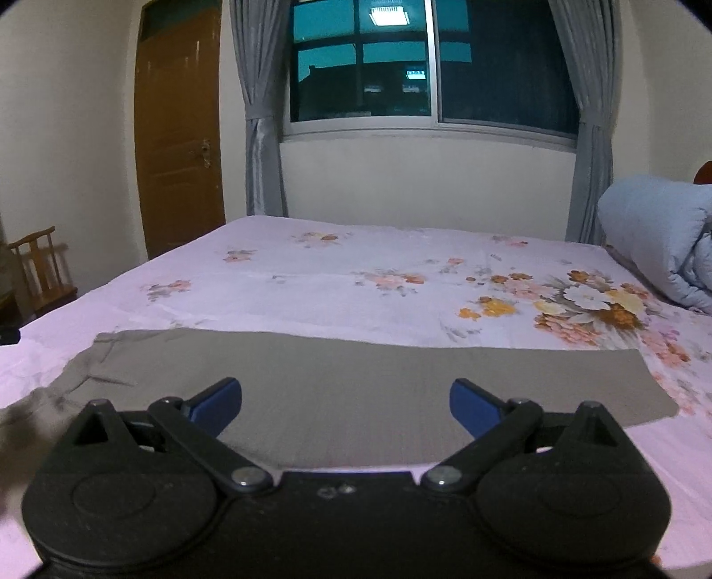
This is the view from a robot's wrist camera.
(1) Depth-wise, which is further back, pixel [111, 130] or pixel [566, 256]?
Solution: pixel [111, 130]
(2) Distance between pixel [341, 118] and pixel [111, 130] please
(Unit: m) Roughly is fine.
Solution: 1.7 metres
(3) Tell me how far into the scene pixel [188, 69] sits, measured from the camera. (Unit: m) Roughly is fine.
Solution: 1.5 metres
(4) How far into the scene is pixel [566, 220], counting from the camera in m? Roughly is fine.
Solution: 1.4 metres
(5) Length of the straight line joining pixel [566, 220] and pixel [566, 256] in m? Roughly is fine.
Solution: 0.8 metres
(6) From where this photo was taken, how far away is pixel [341, 118] in m? Roughly is fine.
Solution: 1.6 metres
(7) I need the depth offset of pixel [150, 131] relative to pixel [305, 397], please. (Unit: m) Roughly is fine.
Solution: 1.5 metres
(8) Tell me how far it is between pixel [305, 397] and pixel [150, 131]. (Unit: m) Roughly is fine.
Solution: 2.4 metres
